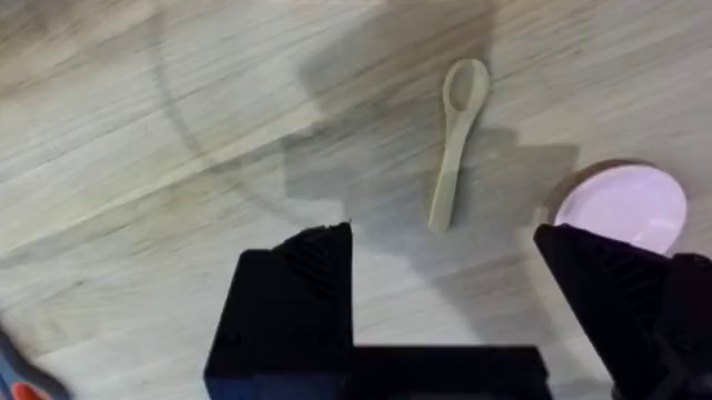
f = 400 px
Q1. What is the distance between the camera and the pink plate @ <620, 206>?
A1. Maybe 25.9 cm.

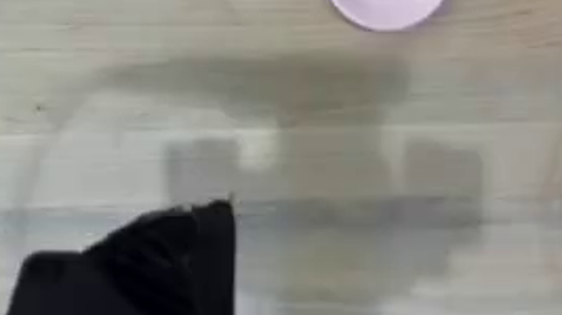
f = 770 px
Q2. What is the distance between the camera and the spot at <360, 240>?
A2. Maybe 48.8 cm.

